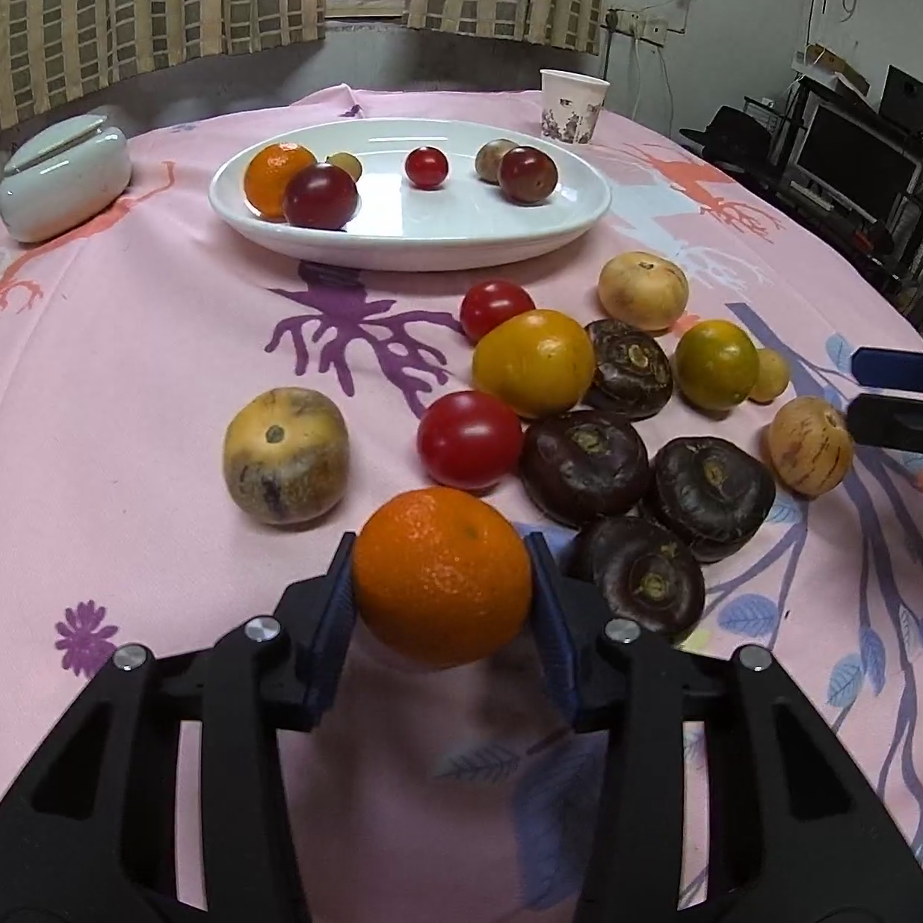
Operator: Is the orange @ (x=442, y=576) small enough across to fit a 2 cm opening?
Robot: no
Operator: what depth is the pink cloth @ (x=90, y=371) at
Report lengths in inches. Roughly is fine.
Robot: approximately 6 in
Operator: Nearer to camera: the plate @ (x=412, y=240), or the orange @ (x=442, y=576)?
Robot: the orange
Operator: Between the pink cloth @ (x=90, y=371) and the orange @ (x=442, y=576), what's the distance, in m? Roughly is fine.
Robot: approximately 0.18 m
